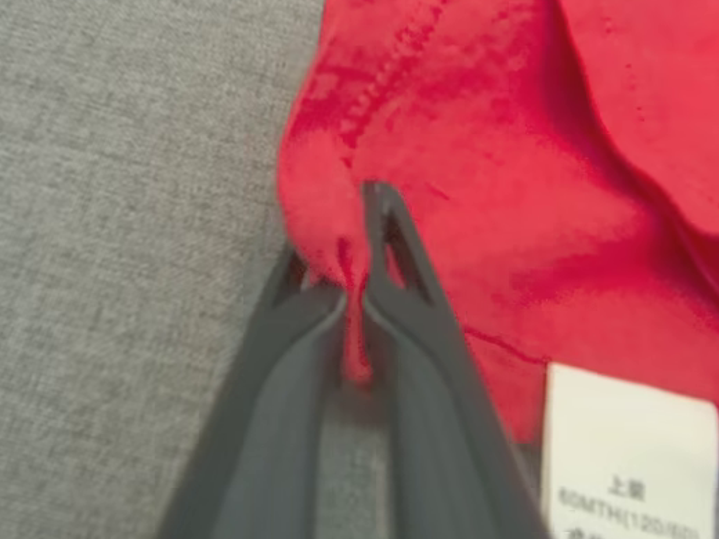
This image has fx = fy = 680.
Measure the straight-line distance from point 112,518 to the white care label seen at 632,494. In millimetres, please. They're about 73 millimeters apart.
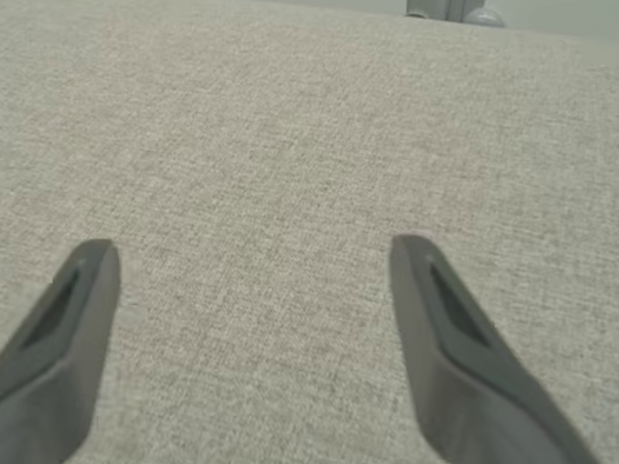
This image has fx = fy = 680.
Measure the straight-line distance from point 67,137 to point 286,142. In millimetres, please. They're about 84 millimeters apart.
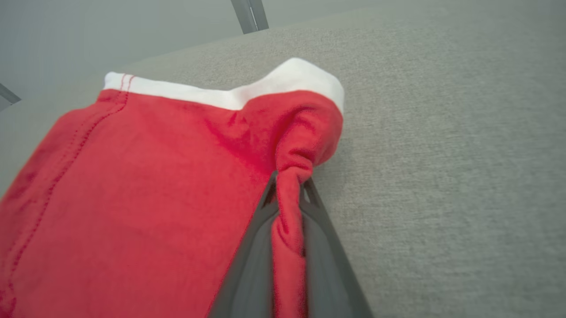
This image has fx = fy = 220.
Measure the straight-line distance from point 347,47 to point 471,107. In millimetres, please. They're about 117 millimeters apart.
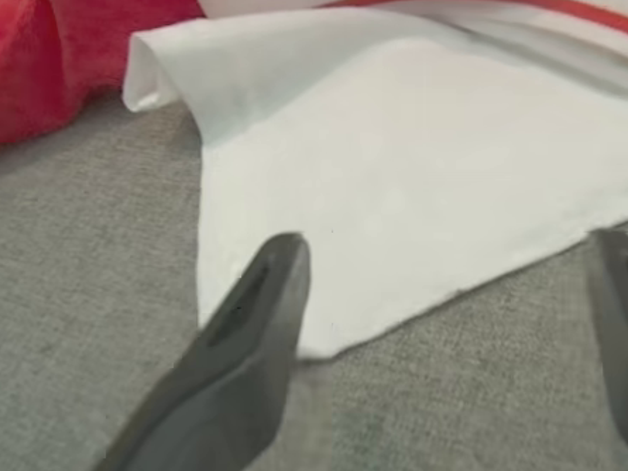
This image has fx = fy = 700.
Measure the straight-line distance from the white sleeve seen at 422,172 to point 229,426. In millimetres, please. They're about 86 millimeters apart.
